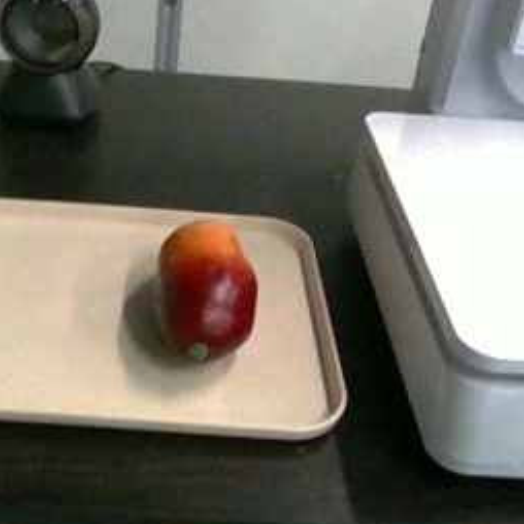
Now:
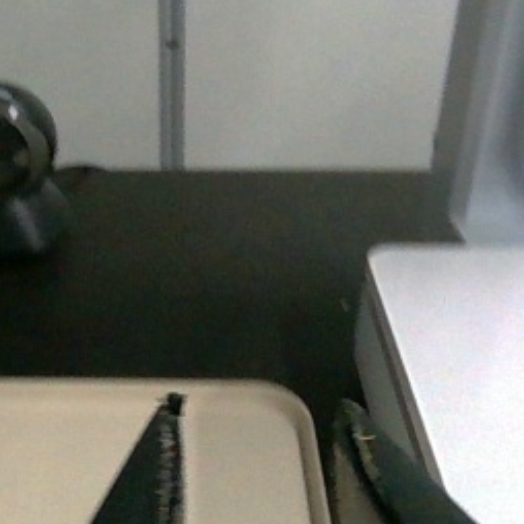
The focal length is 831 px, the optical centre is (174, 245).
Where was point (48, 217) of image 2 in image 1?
[85, 95]
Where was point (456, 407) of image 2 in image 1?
[433, 208]
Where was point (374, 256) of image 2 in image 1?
[370, 116]
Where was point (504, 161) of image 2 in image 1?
[479, 61]
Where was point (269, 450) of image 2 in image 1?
[276, 264]
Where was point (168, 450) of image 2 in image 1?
on the gripper
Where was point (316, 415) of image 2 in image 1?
[315, 245]
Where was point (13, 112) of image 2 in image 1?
out of view
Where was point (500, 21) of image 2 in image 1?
out of view
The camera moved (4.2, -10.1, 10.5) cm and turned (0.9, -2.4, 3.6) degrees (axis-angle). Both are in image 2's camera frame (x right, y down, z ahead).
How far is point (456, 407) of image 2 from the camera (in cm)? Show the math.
Match in image 1: (433, 208)
Lens distortion: small
Without the rotation = (433, 208) rotated by (-0.9, 2.4, -3.6) degrees = (469, 203)
Shift in y = 203 - 407 = -204 px
Pixels from centre = 203 - 245 = -42 px
Depth = (focal length * move down - pixels from centre * move ahead) / shift = (831 * (-10.1) - (-42) * 10.5) / (-204) = (-8393.1 - (-441)) / (-204) = -7952.1 / (-204) = 39.0 cm
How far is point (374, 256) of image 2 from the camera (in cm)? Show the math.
Match in image 1: (370, 116)
Lens distortion: small
Without the rotation = (370, 116) rotated by (-0.9, 2.4, -3.6) degrees = (398, 115)
Shift in y = 115 - 256 = -141 px
Pixels from centre = 115 - 245 = -130 px
Depth = (focal length * move down - pixels from centre * move ahead) / shift = (831 * (-10.1) - (-130) * 10.5) / (-141) = (-8393.1 - (-1365)) / (-141) = -7028.1 / (-141) = 49.8 cm
